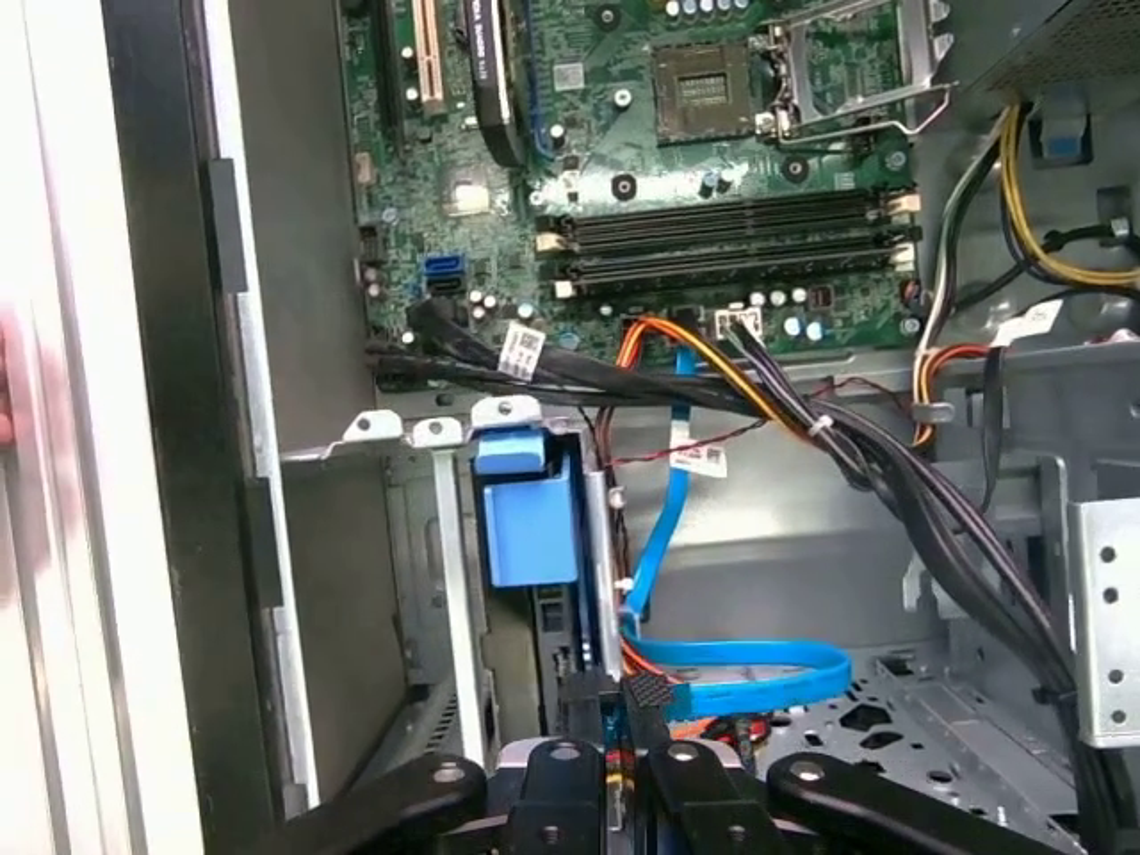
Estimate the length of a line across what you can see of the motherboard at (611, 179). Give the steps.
Real span ≈ 24.3 cm
Opposite edges: (353, 179), (911, 179)
Apparent span = 911 − 353 = 558 px
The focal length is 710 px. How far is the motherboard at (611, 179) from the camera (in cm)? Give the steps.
Distance from the camera = focal length × real span ÷ apparent span = 710 × 24.3 ÷ 558 = 30.9 cm
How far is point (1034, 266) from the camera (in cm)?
27.6
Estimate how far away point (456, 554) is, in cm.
18.1
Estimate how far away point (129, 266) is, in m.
0.162
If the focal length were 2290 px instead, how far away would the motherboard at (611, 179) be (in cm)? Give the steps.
Distance from the camera = focal length × real span ÷ apparent span = 2290 × 24.3 ÷ 558 = 99.7 cm
